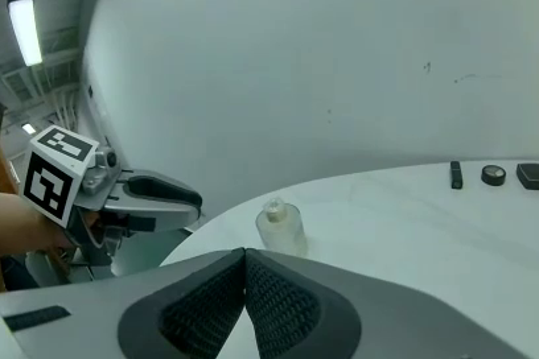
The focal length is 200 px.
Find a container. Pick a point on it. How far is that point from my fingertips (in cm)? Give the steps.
Where the fingertips would meet: at (236, 250), depth ≈ 10.7 cm
Container: at (280, 227), depth ≈ 27.1 cm
Ahead = object depth − fingertip depth = 27.1 − 10.7 = 16.4 cm
Right of the fingertips ≈ 5.2 cm
Down from the fingertips ≈ 4.7 cm
Straight-line distance = √(ahead² + right² + down²) = √(16.4² + 5.2² + 4.7²) = 17.8 cm
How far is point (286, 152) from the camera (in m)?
0.64
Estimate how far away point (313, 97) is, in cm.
50.6
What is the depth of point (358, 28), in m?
0.36
